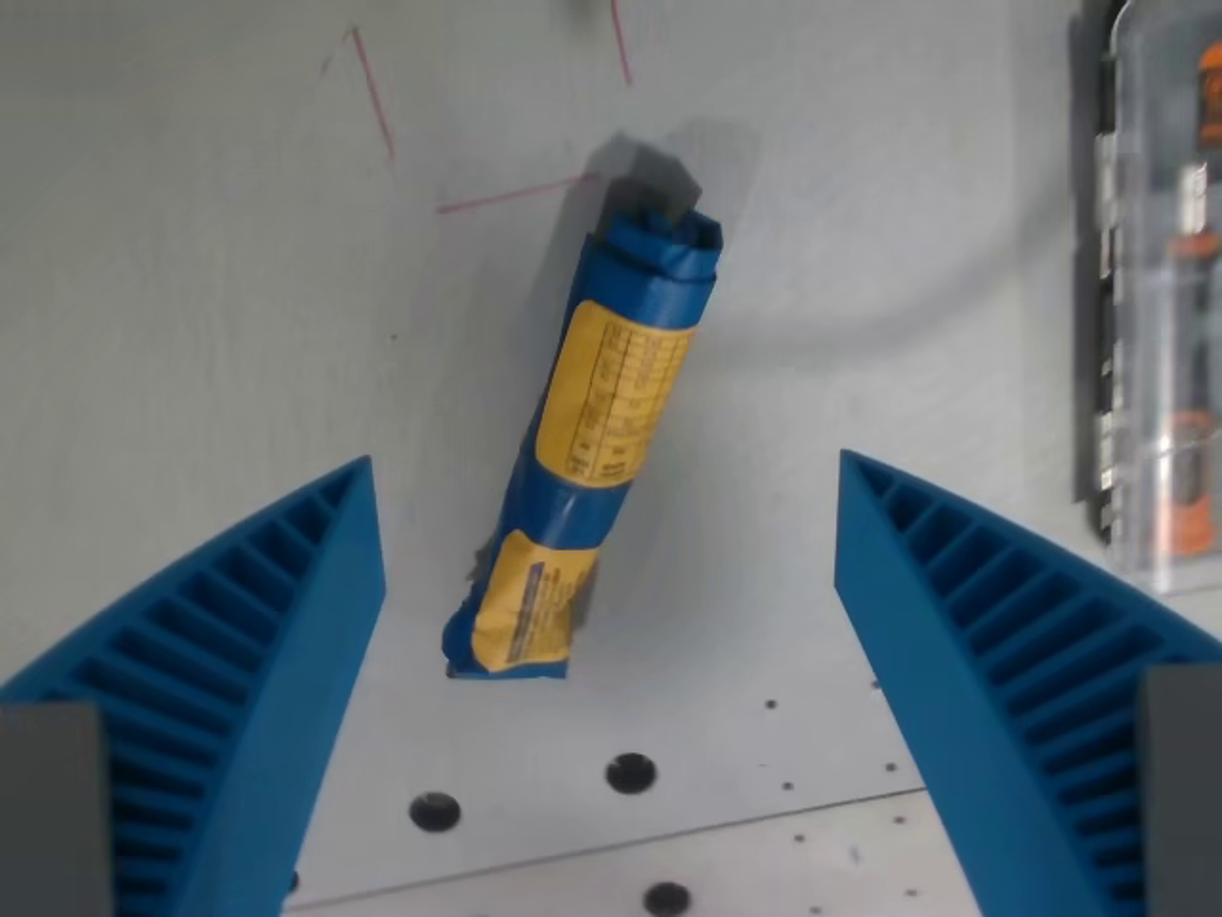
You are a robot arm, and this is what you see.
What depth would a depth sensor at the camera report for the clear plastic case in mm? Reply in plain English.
Relative to the camera, the clear plastic case sits at a depth of 303 millimeters.
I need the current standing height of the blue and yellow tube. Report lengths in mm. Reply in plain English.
The blue and yellow tube stands 36 millimeters high.
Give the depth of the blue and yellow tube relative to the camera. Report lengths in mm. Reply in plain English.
Looking through the camera, the blue and yellow tube is about 288 millimeters away.
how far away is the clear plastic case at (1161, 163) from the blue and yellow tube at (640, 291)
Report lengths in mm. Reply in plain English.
From the blue and yellow tube at (640, 291) to the clear plastic case at (1161, 163) it is 141 millimeters.
